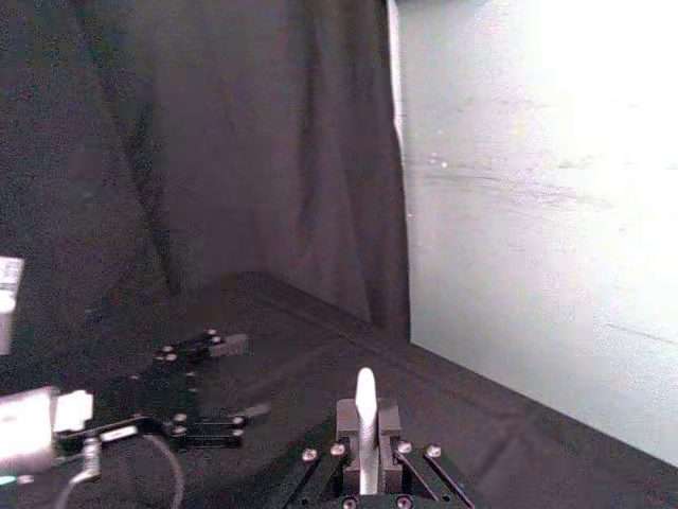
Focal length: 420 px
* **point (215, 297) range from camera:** 30 inches
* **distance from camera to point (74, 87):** 24 inches
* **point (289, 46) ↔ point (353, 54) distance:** 5 inches
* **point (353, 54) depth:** 30 inches
